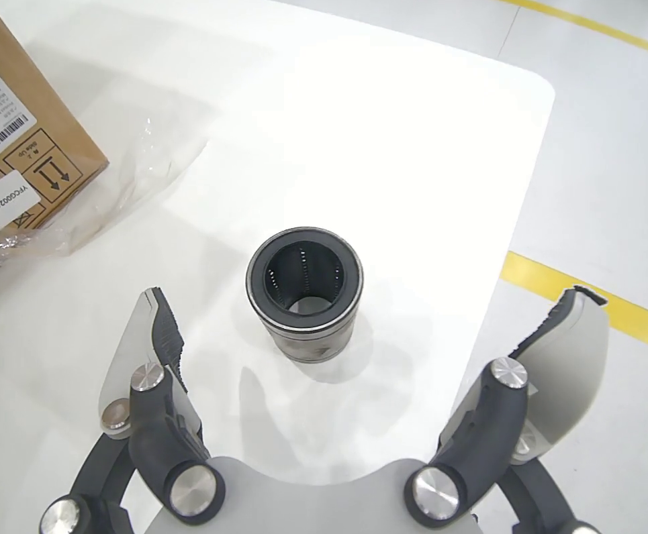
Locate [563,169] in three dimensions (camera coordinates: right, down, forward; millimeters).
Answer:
(785, -314, 1038)

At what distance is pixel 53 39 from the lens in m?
0.358

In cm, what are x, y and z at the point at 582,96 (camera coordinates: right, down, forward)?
(99.6, -65.1, 118.2)

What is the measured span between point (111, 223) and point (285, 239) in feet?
0.526

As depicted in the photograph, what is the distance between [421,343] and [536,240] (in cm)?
93.1

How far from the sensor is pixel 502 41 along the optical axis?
4.411ft

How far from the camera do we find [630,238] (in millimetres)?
930

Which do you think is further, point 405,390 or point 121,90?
point 121,90

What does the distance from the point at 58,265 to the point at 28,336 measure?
4.8 centimetres

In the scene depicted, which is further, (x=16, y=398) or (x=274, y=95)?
(x=274, y=95)

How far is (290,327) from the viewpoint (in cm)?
13.5

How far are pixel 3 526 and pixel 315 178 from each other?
0.272m

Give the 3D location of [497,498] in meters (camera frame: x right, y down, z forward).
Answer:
(0.362, 0.485, 0.699)

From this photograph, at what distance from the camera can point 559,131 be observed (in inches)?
43.60

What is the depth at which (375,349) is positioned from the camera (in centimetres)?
19.9

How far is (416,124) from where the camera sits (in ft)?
0.920

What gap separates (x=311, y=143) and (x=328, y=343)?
17.6 centimetres

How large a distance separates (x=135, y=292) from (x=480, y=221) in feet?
0.793

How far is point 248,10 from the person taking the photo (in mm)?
371

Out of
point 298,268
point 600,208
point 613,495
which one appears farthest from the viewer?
point 600,208

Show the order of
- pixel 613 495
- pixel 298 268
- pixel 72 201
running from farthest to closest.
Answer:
pixel 613 495 → pixel 72 201 → pixel 298 268

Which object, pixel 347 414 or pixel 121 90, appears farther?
pixel 121 90

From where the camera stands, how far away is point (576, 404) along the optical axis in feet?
0.265
